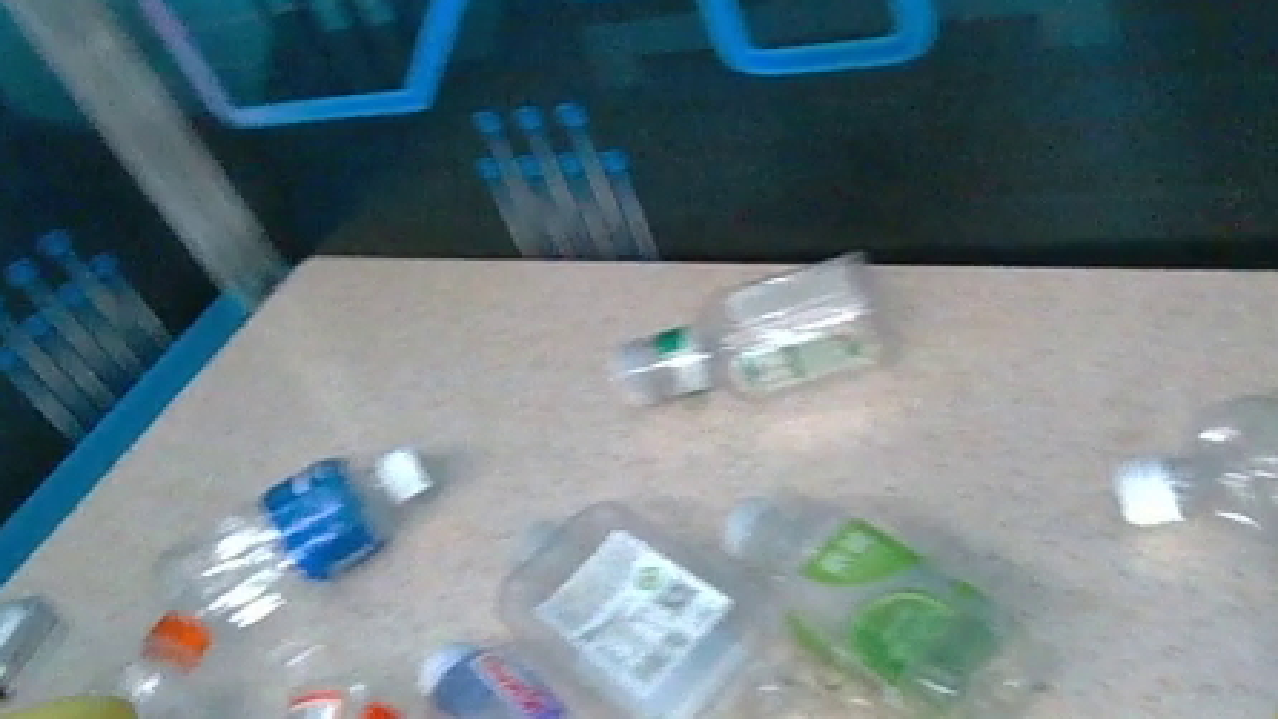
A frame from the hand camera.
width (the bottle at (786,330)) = 2.7 in
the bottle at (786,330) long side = 6.3 in
